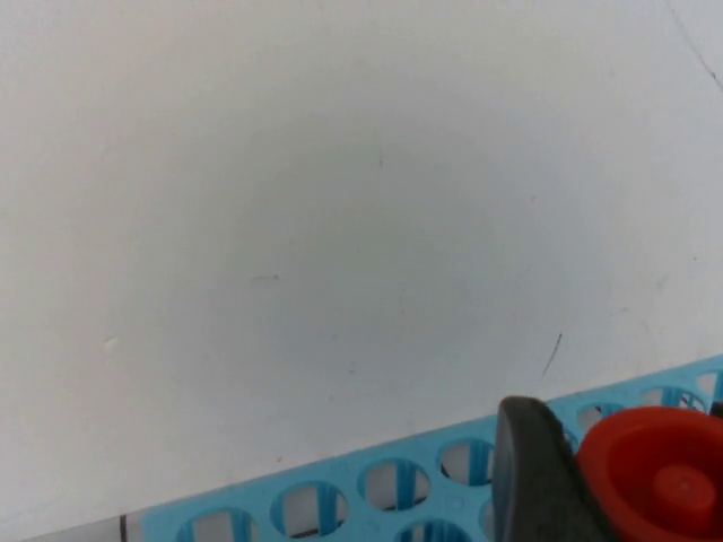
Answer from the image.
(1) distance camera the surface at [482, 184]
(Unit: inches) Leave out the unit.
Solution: 13.1
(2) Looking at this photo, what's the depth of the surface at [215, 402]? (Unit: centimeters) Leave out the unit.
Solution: 33.7
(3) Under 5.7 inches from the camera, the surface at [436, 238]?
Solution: no
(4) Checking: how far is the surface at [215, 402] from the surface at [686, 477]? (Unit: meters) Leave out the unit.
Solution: 0.261
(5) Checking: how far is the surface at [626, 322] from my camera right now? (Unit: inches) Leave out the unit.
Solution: 16.1
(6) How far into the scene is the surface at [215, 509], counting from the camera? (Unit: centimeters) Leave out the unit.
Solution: 26.1
